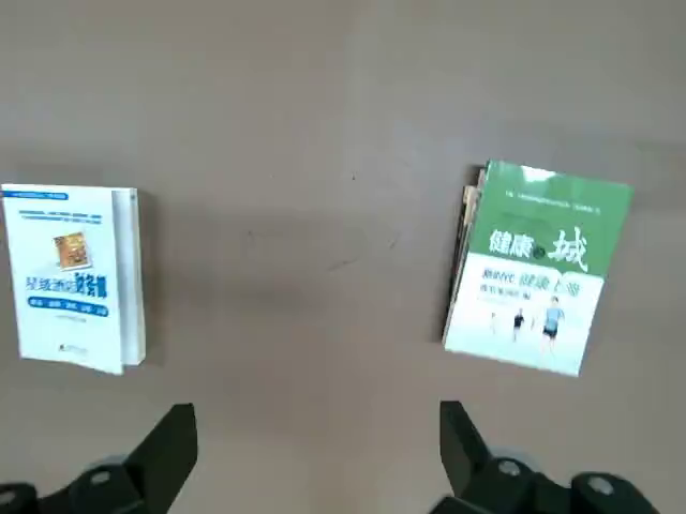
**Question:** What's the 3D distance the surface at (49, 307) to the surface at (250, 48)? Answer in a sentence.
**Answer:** The distance of the surface at (49, 307) from the surface at (250, 48) is about 16.9 inches.

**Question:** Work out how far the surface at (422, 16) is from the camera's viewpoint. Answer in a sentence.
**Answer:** The z-distance from the camera to the surface at (422, 16) is 19.6 inches.

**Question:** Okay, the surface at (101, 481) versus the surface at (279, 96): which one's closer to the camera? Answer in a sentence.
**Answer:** Of the surface at (101, 481) and the surface at (279, 96), the shallower in depth is the surface at (101, 481).

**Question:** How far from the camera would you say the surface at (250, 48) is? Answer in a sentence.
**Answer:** The surface at (250, 48) has a depth from the camera of 20.1 inches.

